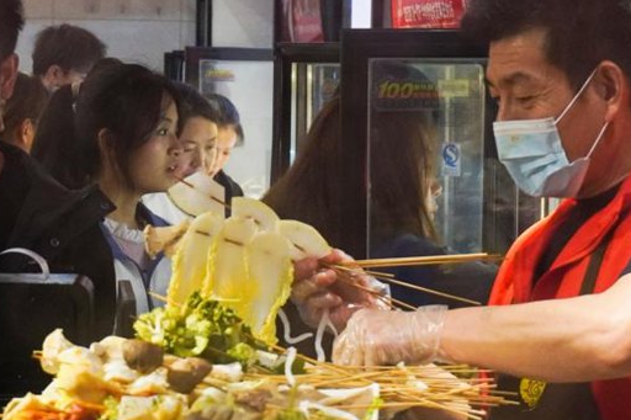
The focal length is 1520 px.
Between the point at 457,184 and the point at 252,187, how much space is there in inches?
84.3

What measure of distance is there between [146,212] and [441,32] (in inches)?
44.3

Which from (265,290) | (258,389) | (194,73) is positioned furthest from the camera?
(194,73)

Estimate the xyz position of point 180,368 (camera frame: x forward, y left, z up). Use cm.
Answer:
(228, 20, -24)

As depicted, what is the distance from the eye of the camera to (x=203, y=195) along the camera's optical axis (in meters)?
4.71

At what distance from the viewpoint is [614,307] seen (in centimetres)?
247

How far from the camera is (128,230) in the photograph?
15.5 ft

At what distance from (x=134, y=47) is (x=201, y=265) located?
19.0 ft

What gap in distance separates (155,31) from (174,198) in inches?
174

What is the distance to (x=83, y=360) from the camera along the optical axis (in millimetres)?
2588

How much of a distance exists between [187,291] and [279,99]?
246 centimetres

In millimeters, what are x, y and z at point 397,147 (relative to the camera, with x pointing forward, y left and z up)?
(4526, -244, 187)

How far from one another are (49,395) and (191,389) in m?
0.33

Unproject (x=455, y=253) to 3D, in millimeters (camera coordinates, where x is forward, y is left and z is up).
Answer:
(4801, -442, -136)

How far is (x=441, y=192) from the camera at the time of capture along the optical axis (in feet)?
15.3

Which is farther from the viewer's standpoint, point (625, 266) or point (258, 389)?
point (625, 266)

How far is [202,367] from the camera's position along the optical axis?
2.32m

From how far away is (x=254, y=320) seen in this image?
10.4 ft

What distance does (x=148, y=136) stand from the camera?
5.01 m

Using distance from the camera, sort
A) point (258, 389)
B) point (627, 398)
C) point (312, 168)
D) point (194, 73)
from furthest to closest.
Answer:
point (194, 73)
point (312, 168)
point (627, 398)
point (258, 389)

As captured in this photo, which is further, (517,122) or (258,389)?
(517,122)

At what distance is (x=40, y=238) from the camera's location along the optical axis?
460cm
